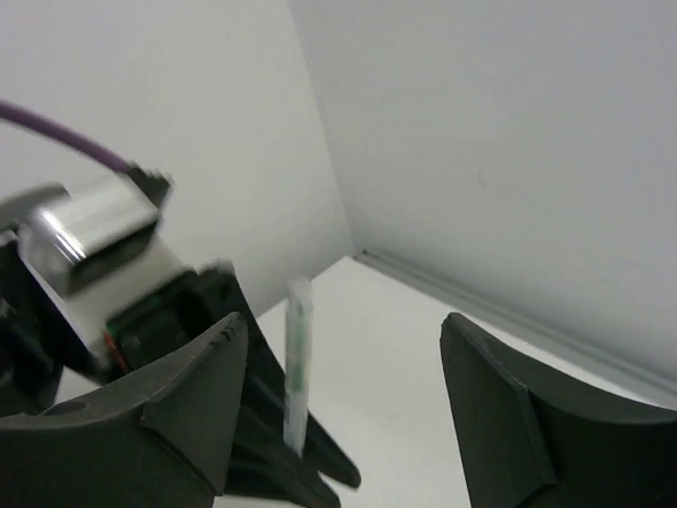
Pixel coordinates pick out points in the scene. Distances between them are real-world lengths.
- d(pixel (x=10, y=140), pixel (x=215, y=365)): 67.0 centimetres
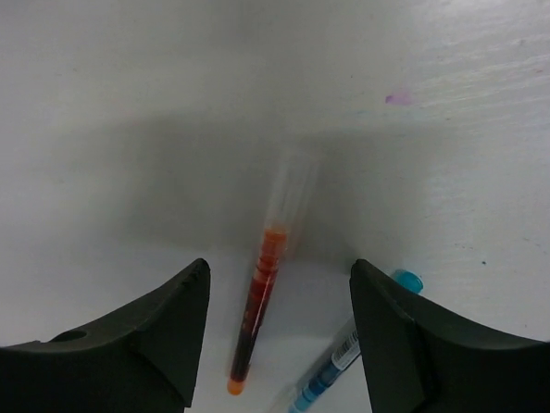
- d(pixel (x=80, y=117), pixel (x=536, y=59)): 15.3 centimetres
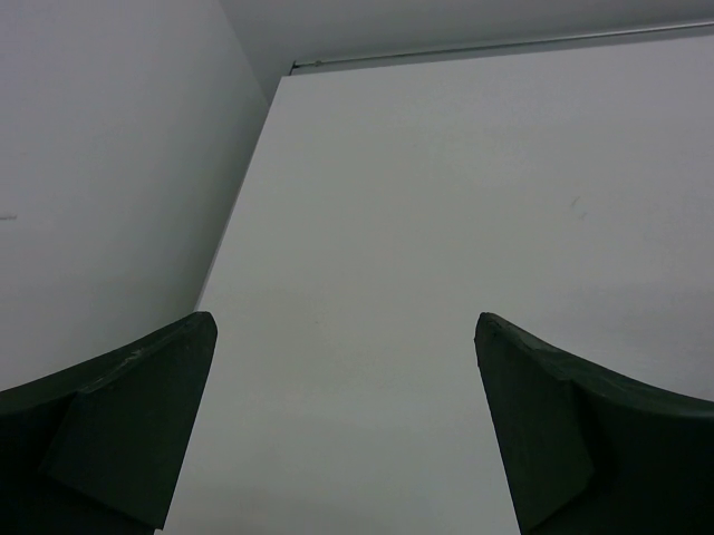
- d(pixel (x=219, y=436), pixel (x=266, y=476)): 5.4 centimetres
